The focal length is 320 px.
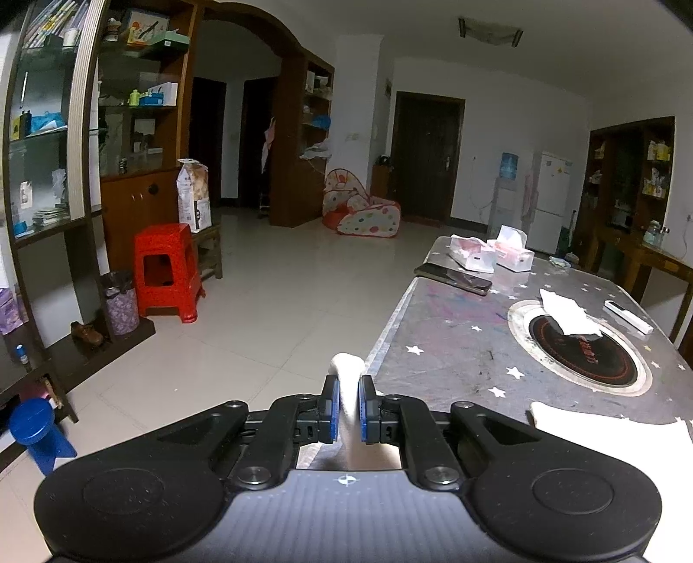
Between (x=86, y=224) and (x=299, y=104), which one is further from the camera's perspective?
(x=299, y=104)

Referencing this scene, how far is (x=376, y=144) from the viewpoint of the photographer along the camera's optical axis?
4.09 m

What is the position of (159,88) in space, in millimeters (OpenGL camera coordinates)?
(-1259, 1439, -1499)

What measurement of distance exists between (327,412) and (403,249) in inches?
129.34

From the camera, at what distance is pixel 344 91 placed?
141.48 inches

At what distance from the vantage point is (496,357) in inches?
16.23

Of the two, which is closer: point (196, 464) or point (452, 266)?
point (196, 464)

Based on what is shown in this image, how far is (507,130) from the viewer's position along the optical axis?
12.583 ft

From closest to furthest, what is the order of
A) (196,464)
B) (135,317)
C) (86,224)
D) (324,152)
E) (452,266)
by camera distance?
(196,464), (452,266), (86,224), (135,317), (324,152)

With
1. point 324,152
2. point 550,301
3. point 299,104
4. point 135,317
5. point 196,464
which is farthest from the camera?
point 324,152

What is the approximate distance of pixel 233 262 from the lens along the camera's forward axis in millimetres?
2563

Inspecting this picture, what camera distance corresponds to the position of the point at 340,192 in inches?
160.63

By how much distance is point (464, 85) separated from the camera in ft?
12.35

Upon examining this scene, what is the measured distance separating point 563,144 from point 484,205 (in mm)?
1694

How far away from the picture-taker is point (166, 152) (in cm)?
175.0

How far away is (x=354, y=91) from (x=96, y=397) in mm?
4263

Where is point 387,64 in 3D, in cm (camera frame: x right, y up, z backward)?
(55.6, 344.1, -365.2)

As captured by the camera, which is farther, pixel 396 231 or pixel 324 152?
pixel 324 152

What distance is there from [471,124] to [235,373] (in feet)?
15.19

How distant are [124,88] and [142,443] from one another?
7.504 feet

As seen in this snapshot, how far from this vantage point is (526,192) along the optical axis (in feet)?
13.16

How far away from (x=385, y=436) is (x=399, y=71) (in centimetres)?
532.9

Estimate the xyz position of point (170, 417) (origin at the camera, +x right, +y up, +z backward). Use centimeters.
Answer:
(-68.6, -43.3, -104.5)
